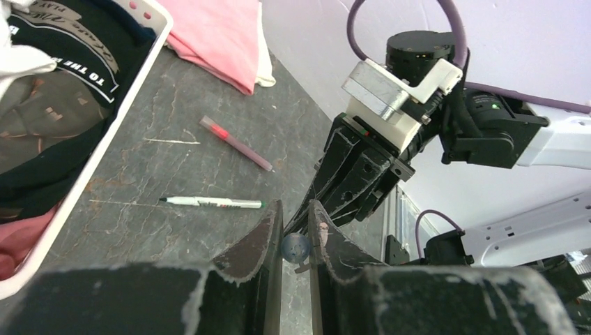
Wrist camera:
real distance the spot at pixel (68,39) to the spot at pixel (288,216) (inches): 12.1
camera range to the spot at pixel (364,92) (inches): 7.9
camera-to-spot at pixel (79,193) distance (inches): 7.0
